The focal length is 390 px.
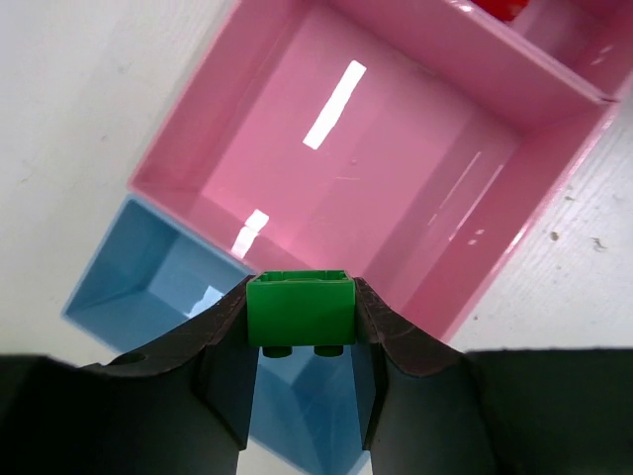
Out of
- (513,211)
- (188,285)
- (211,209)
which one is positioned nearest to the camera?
(513,211)

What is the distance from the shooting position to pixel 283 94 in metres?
0.239

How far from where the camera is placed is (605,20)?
217 millimetres

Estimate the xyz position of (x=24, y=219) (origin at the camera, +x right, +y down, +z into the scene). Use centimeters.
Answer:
(-20.3, -1.6, 26.3)

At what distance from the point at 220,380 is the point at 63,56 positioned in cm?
26.4

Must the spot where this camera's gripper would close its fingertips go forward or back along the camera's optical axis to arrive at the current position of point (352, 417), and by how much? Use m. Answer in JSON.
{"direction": "forward", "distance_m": 0.069}

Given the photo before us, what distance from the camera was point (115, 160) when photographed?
25.5 centimetres

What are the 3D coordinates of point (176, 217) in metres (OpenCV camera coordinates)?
(-0.068, -0.012, 0.183)

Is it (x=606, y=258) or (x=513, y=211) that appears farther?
(x=606, y=258)

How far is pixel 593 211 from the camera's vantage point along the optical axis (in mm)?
237

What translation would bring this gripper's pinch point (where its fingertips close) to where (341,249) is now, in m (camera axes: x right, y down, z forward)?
(0.020, -0.012, 0.098)

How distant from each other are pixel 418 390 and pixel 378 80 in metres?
0.223

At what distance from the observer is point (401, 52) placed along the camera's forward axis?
23.0 centimetres

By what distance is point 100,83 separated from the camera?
0.819 feet

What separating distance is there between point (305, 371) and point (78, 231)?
0.181 metres

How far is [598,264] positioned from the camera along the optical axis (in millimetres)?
240

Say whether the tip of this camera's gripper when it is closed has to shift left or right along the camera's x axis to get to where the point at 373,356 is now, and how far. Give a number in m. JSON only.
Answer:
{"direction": "right", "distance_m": 0.017}

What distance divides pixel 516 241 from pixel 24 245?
30.7 centimetres

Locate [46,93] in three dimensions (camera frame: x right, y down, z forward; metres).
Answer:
(-0.180, -0.099, 0.252)

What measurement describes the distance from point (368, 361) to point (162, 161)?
6.09 inches

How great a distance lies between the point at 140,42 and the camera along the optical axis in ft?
0.804

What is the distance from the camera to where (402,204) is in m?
0.242

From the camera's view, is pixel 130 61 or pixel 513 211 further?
pixel 130 61

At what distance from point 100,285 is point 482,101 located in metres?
0.240

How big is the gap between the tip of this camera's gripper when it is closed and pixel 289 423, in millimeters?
111

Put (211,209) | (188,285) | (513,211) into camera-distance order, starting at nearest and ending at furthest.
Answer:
(513,211), (211,209), (188,285)
